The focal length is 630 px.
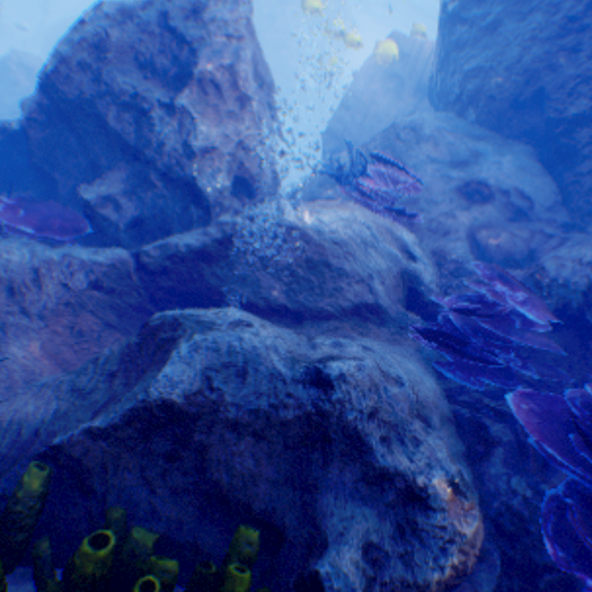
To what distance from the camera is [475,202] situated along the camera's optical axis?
8.46 m

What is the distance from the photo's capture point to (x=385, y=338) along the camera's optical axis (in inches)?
232

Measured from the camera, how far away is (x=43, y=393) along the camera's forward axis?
15.2 feet

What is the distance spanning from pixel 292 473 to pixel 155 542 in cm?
90

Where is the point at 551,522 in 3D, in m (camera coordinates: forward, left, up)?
(4.09, -1.83, -1.62)

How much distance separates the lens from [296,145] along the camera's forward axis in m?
40.0

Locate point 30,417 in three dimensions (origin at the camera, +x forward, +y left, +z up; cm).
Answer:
(442, 174, -84)

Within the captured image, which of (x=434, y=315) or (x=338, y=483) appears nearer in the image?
(x=338, y=483)

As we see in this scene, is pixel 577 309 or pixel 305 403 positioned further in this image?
pixel 577 309

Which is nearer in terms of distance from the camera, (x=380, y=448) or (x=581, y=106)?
(x=380, y=448)

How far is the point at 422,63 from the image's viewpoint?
50.0 ft

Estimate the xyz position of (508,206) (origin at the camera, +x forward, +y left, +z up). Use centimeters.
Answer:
(851, -298, 121)

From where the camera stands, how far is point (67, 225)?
23.7 feet

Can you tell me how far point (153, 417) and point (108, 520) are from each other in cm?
62

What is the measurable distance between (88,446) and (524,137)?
8.04 m

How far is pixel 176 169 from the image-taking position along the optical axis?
7292 mm

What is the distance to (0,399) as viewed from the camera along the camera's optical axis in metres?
5.92

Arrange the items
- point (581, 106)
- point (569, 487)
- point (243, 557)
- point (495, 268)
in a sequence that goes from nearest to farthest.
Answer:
point (243, 557) → point (569, 487) → point (495, 268) → point (581, 106)

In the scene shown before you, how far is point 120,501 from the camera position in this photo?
3.78 m

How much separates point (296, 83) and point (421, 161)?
32884mm

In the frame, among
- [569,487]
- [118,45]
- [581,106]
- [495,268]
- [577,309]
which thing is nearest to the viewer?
[569,487]

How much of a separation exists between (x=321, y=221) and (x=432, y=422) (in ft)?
8.08

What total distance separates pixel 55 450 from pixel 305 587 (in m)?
1.63
